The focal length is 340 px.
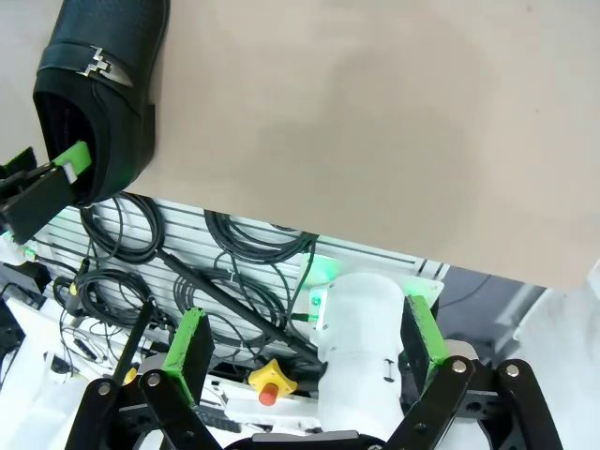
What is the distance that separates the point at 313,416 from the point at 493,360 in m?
1.509

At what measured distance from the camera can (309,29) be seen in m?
0.227

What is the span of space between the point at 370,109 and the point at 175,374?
0.238m

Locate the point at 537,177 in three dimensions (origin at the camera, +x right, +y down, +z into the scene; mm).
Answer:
(222, -54, 262)

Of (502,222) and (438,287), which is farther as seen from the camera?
(438,287)

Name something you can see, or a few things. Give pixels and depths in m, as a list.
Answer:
- shoe (98, 89): 0.201 m

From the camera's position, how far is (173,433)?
0.072 meters

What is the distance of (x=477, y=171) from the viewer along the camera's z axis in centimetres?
27.2

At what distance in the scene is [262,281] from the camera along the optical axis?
0.602m

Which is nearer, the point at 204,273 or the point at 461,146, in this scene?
the point at 461,146

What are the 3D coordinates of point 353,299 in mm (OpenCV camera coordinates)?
(81, 99, 513)

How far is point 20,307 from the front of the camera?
762mm

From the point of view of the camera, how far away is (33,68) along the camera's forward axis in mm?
262

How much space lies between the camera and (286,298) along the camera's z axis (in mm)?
619

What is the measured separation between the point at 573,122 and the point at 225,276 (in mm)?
562

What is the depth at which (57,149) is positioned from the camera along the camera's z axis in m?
0.234

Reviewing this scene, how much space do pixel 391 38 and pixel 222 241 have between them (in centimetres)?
40.8

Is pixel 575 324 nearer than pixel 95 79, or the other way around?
pixel 95 79
